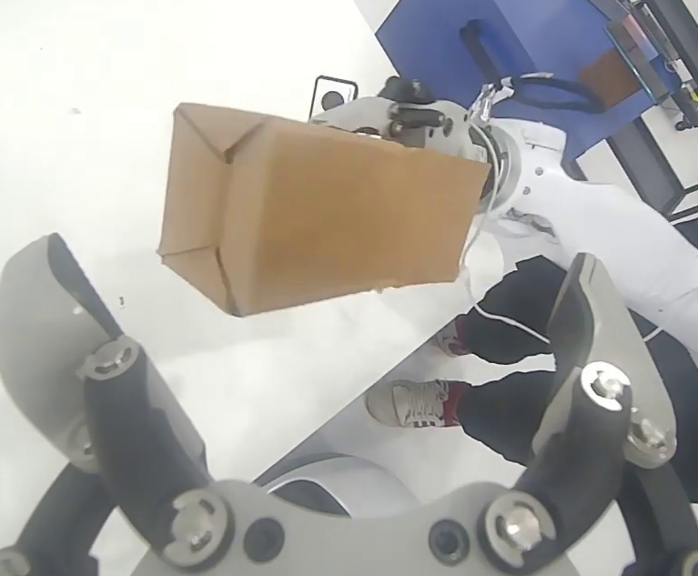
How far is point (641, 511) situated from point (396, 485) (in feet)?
2.993

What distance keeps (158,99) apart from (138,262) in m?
0.198

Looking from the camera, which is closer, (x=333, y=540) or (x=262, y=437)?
(x=333, y=540)

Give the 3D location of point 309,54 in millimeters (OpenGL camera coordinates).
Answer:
(-58, 343, -607)

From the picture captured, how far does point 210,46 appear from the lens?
531mm

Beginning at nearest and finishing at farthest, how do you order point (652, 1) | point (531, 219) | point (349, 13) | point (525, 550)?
point (525, 550), point (531, 219), point (349, 13), point (652, 1)

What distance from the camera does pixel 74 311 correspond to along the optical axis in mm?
82

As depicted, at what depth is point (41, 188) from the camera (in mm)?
406

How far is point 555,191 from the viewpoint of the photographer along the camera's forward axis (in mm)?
349

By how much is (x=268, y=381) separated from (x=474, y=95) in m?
0.546

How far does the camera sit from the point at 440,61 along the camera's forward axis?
699 mm

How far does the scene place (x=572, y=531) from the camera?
0.208 ft

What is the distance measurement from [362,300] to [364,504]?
0.486 m

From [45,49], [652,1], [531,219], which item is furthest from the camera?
[652,1]

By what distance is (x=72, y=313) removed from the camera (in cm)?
8.2

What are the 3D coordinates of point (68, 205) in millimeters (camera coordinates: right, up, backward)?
(-272, 79, -414)

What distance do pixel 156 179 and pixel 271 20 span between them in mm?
313

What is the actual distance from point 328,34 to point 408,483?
1.153 m

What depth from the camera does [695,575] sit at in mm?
68

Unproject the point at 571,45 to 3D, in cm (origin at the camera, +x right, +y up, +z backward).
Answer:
(41.3, 44.7, -74.0)

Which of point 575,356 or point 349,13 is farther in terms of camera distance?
point 349,13

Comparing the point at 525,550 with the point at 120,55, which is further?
the point at 120,55

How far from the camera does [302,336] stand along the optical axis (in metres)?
0.497
